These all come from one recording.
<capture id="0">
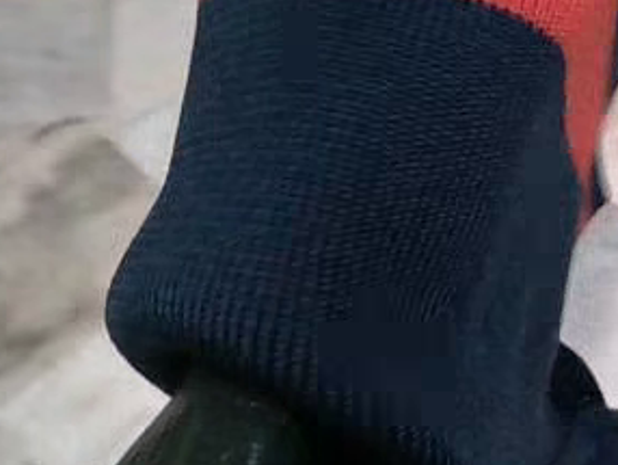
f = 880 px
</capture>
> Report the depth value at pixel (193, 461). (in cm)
About 6.4 cm.
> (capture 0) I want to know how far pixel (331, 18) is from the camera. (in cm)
About 8.4 cm.
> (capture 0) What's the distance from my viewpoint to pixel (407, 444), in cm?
About 7.2 cm.
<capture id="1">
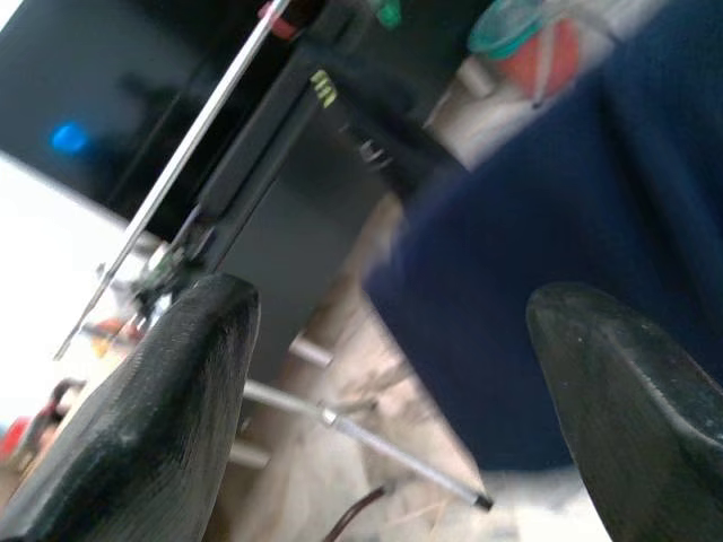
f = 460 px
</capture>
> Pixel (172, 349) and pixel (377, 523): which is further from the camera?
Pixel (377, 523).
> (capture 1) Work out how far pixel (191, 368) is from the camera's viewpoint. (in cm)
About 6.3 cm.
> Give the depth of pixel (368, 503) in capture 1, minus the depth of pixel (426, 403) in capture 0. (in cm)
90.3 cm.
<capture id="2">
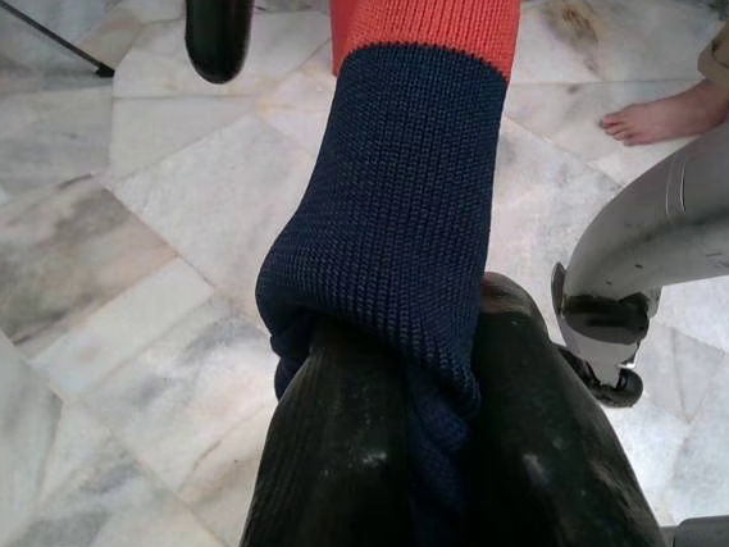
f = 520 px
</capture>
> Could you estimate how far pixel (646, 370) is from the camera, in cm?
About 78.9 cm.
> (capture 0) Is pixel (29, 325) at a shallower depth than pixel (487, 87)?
No.
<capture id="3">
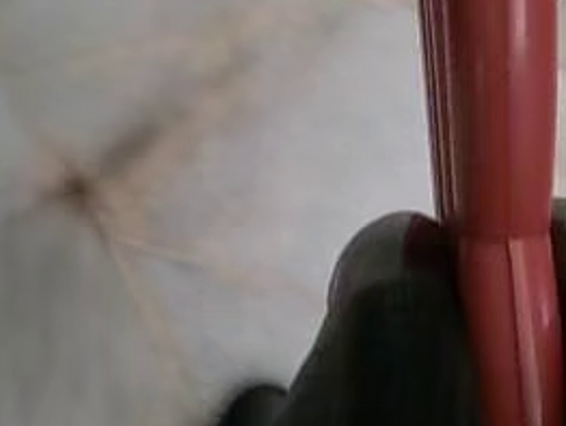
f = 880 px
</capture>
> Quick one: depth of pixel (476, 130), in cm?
About 6.8 cm.
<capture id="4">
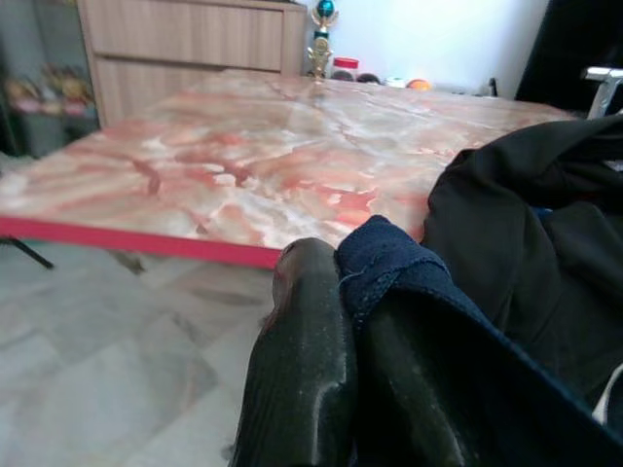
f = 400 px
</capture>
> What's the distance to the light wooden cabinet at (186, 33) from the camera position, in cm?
About 102.9 cm.
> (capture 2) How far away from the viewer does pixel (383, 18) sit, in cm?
About 8.1 cm.
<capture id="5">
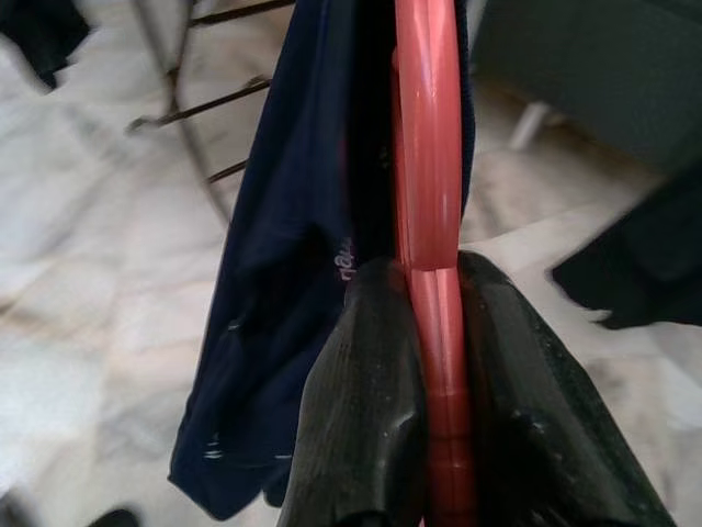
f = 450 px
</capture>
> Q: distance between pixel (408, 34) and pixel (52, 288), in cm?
About 106.7 cm.
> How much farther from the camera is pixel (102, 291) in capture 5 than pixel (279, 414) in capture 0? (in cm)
85.7 cm.
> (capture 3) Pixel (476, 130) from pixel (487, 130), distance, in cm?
About 0.1 cm.
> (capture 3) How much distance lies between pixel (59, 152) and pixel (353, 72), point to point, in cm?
About 22.5 cm.
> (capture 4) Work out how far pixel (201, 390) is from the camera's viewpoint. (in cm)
About 98.2 cm.
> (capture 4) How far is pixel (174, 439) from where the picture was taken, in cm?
About 86.7 cm.
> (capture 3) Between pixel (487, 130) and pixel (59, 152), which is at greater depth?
Pixel (59, 152).
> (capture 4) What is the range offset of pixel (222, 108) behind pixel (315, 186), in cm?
About 24.2 cm.
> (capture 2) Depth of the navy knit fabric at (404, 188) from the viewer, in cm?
About 6.9 cm.
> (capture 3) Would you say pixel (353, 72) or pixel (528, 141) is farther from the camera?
Pixel (353, 72).
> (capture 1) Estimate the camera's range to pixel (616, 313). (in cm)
About 7.7 cm.
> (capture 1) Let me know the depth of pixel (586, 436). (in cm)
About 7.6 cm.
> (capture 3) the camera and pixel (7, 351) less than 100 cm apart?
Yes.
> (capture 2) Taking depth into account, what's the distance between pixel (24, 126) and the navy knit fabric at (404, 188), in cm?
About 126.6 cm.
